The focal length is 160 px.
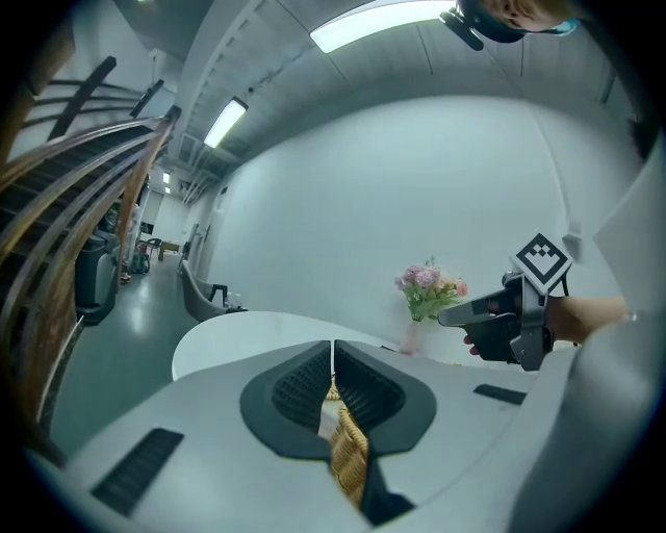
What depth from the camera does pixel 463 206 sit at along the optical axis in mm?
512

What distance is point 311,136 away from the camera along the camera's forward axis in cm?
122.1

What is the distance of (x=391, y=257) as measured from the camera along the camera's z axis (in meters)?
0.64

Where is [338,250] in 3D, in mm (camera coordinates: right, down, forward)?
(33, -76, 799)

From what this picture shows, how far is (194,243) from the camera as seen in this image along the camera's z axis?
2.82m

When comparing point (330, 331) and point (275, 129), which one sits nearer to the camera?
point (330, 331)

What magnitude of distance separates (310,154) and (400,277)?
123.1 centimetres

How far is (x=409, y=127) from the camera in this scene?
2.301ft

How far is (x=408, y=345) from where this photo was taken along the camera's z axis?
451mm

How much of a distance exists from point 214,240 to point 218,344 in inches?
96.43

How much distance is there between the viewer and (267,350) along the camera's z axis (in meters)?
0.33

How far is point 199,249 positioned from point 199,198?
6.876 feet

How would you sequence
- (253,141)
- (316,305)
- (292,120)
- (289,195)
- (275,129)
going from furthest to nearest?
(253,141)
(275,129)
(292,120)
(289,195)
(316,305)

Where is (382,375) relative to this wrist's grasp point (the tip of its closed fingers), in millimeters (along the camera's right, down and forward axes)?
(16, -1, -46)

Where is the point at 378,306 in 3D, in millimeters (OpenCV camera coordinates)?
(192, 173, 633)

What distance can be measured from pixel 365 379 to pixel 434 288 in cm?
45.4

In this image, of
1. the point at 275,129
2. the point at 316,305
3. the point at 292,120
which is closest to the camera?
the point at 316,305

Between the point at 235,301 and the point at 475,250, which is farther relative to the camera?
the point at 235,301

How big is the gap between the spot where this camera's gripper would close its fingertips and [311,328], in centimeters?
46.5

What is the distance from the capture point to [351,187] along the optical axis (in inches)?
32.96

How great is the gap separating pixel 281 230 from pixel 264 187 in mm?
724

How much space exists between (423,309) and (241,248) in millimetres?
1575

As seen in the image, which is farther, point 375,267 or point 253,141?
point 253,141

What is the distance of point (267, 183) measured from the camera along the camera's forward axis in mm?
1444

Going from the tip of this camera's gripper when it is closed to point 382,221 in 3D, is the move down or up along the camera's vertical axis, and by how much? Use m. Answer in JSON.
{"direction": "up", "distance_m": 0.258}

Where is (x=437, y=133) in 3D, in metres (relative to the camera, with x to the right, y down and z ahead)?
(0.565, -0.708, 0.603)

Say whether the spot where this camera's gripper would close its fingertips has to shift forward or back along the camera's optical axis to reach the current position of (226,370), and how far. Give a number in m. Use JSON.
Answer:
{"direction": "back", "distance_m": 0.049}
